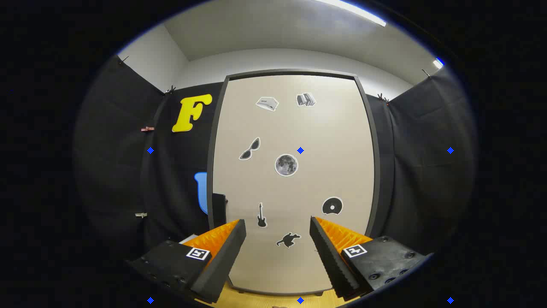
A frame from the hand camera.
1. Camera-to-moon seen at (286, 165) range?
10.4 in
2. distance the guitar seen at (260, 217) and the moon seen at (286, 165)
5.1 in
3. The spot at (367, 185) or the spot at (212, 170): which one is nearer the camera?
the spot at (367, 185)
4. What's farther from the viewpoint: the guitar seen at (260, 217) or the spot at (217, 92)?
the spot at (217, 92)
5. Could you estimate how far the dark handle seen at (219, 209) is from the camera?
10.3 in
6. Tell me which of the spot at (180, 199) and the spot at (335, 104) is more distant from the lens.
the spot at (180, 199)
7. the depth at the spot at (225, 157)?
11.0 in
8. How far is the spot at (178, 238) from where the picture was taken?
22.4 in
